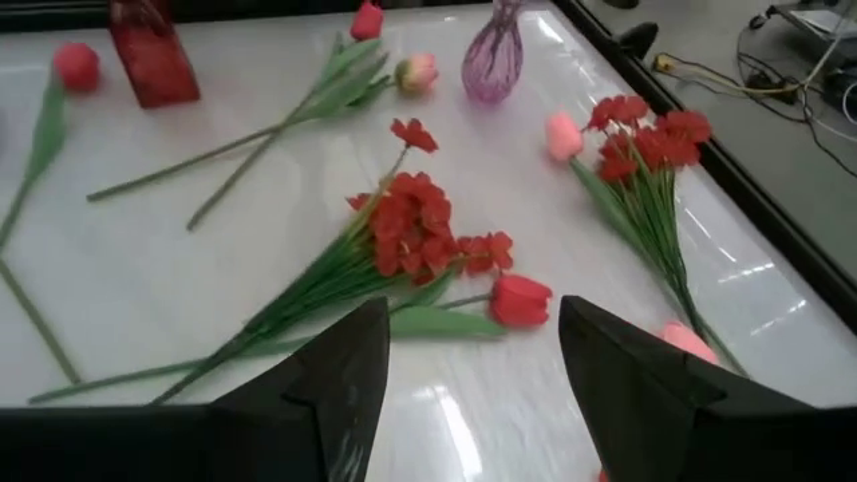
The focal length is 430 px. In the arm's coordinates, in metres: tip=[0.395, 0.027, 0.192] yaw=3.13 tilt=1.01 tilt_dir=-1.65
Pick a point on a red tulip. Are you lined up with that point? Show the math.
Red tulip: at (522, 295)
Where the gripper would land if it went straight down: (417, 465)
Error right in the picture ~ 0.071 m
Error up in the picture ~ 0.109 m
Picture right, in the arm's axes = (cos(yaw), sin(yaw)) = (cos(3.13), sin(3.13)) = (-1.000, 0.012)
Picture up, in the arm's axes = (-sin(yaw), cos(yaw)) = (-0.012, -1.000)
Move = error right * picture right + error up * picture up = 0.071 * (-1.000, 0.012) + 0.109 * (-0.012, -1.000) = (-0.072, -0.108) m
Goal = tip + move = (0.395, 0.027) + (-0.072, -0.108) = (0.323, -0.081) m
Distance to move = sqrt((-0.072)**2 + (-0.108)**2) = 0.130 m
Lined up (within 0.02 m)? 0.130 >= 0.02, so no
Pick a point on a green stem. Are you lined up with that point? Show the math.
Green stem: at (40, 323)
Where the gripper would land if it went straight down: (417, 465)
Error right in the picture ~ -0.252 m
Error up in the picture ~ 0.075 m
Picture right, in the arm's axes = (cos(yaw), sin(yaw)) = (cos(3.13), sin(3.13)) = (-1.000, 0.012)
Picture up, in the arm's axes = (-sin(yaw), cos(yaw)) = (-0.012, -1.000)
Move = error right * picture right + error up * picture up = -0.252 * (-1.000, 0.012) + 0.075 * (-0.012, -1.000) = (0.251, -0.078) m
Goal = tip + move = (0.395, 0.027) + (0.251, -0.078) = (0.646, -0.051) m
Distance to move = sqrt(0.251**2 + (-0.078)**2) = 0.263 m
Lined up (within 0.02 m)? 0.263 >= 0.02, so no
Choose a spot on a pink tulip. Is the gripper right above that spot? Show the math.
Pink tulip: at (564, 133)
Where the gripper would land if it went straight down: (417, 465)
Error right in the picture ~ 0.129 m
Error up in the picture ~ 0.285 m
Picture right, in the arm's axes = (cos(yaw), sin(yaw)) = (cos(3.13), sin(3.13)) = (-1.000, 0.012)
Picture up, in the arm's axes = (-sin(yaw), cos(yaw)) = (-0.012, -1.000)
Move = error right * picture right + error up * picture up = 0.129 * (-1.000, 0.012) + 0.285 * (-0.012, -1.000) = (-0.132, -0.283) m
Goal = tip + move = (0.395, 0.027) + (-0.132, -0.283) = (0.263, -0.256) m
Distance to move = sqrt((-0.132)**2 + (-0.283)**2) = 0.312 m
Lined up (within 0.02 m)? 0.312 >= 0.02, so no
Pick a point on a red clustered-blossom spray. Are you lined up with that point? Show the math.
Red clustered-blossom spray: at (664, 142)
Where the gripper would land if it went straight down: (417, 465)
Error right in the picture ~ 0.226 m
Error up in the picture ~ 0.278 m
Picture right, in the arm's axes = (cos(yaw), sin(yaw)) = (cos(3.13), sin(3.13)) = (-1.000, 0.012)
Picture up, in the arm's axes = (-sin(yaw), cos(yaw)) = (-0.012, -1.000)
Move = error right * picture right + error up * picture up = 0.226 * (-1.000, 0.012) + 0.278 * (-0.012, -1.000) = (-0.229, -0.275) m
Goal = tip + move = (0.395, 0.027) + (-0.229, -0.275) = (0.166, -0.248) m
Distance to move = sqrt((-0.229)**2 + (-0.275)**2) = 0.358 m
Lined up (within 0.02 m)? 0.358 >= 0.02, so no
